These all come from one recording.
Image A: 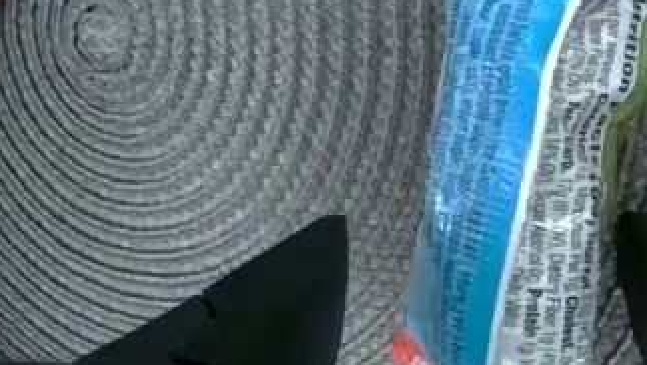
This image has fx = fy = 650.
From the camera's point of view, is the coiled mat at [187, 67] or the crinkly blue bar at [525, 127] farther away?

coiled mat

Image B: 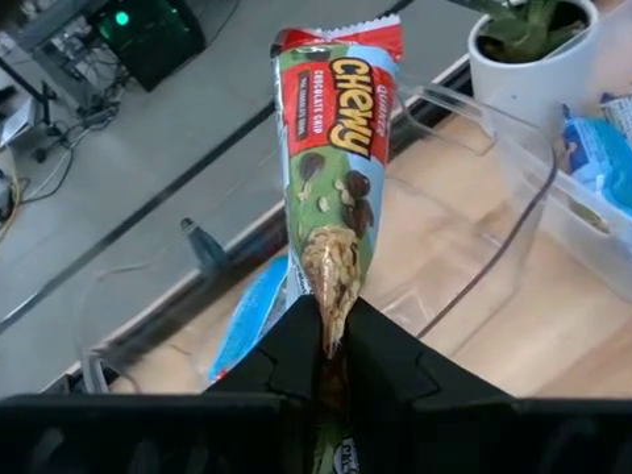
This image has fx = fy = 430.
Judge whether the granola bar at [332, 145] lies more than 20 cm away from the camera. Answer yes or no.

No.

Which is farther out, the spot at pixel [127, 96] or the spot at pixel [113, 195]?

spot at pixel [127, 96]

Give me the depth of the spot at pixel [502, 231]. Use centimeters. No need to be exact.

31

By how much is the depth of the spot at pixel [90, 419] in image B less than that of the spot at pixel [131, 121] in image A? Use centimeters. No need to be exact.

13

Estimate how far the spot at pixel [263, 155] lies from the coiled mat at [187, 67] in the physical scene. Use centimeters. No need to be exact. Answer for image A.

3

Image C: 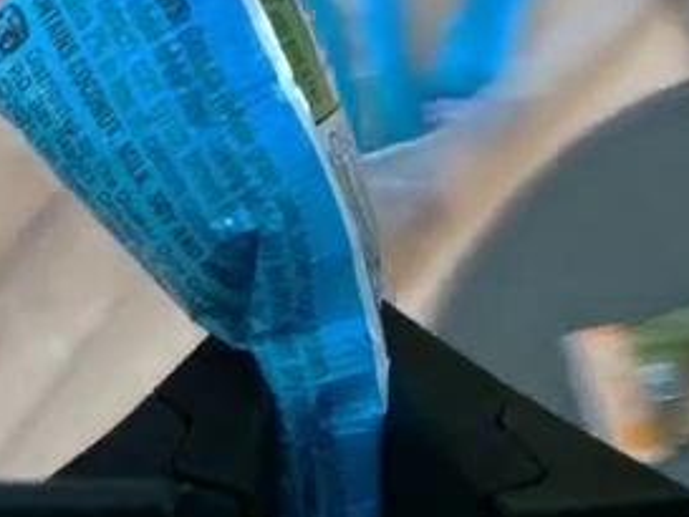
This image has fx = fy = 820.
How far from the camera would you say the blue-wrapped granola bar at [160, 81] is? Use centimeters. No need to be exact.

8

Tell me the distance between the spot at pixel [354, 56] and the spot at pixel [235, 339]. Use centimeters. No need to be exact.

23

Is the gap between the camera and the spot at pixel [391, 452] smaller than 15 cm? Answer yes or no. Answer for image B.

Yes.

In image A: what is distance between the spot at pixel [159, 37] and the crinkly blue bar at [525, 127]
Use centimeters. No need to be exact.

9

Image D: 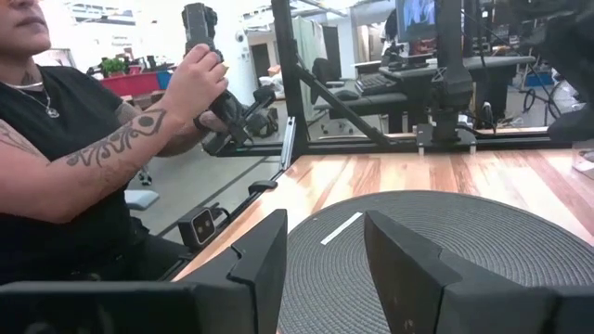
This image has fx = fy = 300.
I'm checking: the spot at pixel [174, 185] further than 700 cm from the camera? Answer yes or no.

No.

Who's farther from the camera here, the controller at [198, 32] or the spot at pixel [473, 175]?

spot at pixel [473, 175]

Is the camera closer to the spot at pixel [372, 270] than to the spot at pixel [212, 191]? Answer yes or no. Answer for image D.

Yes.

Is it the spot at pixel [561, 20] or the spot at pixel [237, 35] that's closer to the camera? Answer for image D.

spot at pixel [561, 20]

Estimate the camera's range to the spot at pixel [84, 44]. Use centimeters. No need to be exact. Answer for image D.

389

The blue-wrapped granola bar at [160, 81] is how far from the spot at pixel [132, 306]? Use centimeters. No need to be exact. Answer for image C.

24

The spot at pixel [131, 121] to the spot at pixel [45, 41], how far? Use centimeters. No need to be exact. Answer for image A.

3

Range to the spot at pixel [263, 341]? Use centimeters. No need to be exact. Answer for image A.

7

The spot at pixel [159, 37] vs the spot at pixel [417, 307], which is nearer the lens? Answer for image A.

spot at pixel [417, 307]

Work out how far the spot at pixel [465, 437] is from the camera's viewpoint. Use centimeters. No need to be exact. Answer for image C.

7

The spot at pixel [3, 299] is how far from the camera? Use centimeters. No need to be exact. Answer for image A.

20

